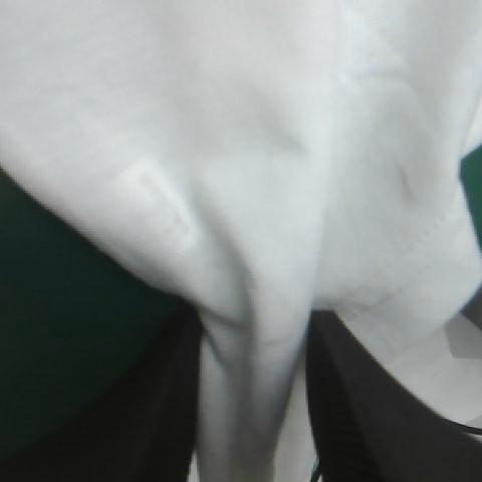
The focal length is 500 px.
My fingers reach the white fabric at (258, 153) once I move 0.1 cm left, 4.9 cm up and 0.5 cm back.
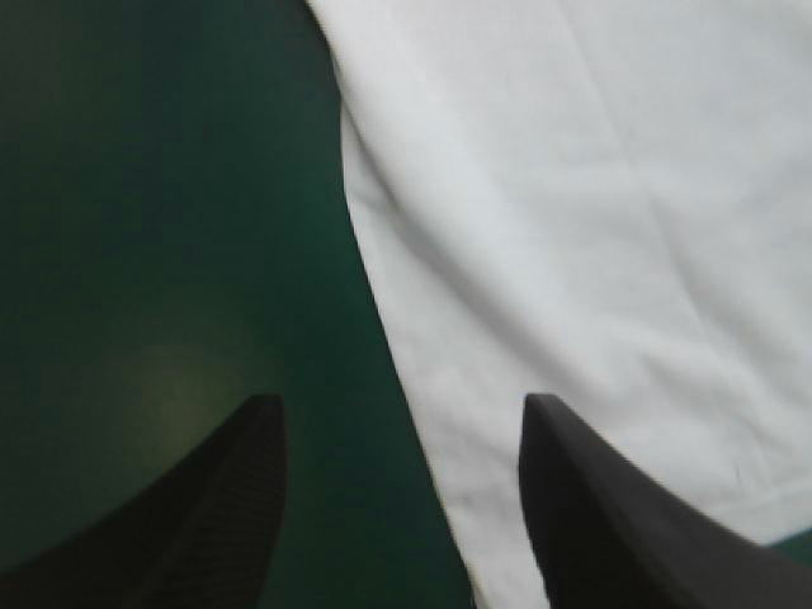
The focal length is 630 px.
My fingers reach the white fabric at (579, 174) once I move 6.6 cm right, 2.4 cm up and 12.9 cm forward.
